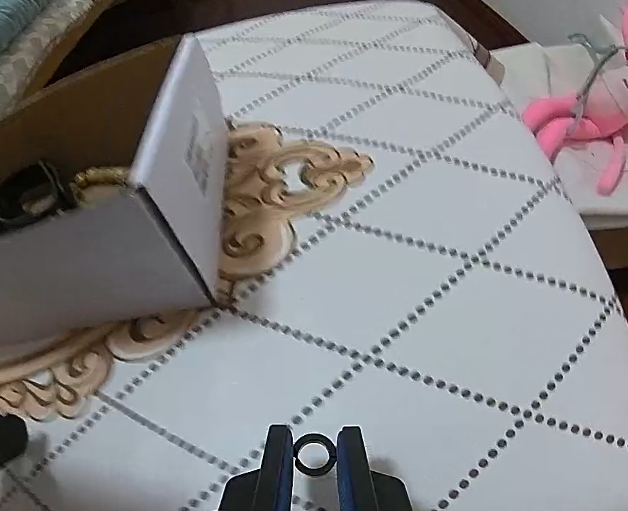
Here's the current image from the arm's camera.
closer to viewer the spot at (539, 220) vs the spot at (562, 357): the spot at (562, 357)
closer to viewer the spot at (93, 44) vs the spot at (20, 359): the spot at (20, 359)
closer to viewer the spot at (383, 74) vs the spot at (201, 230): the spot at (201, 230)
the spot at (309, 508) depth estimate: 12 cm
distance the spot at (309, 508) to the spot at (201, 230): 11 cm
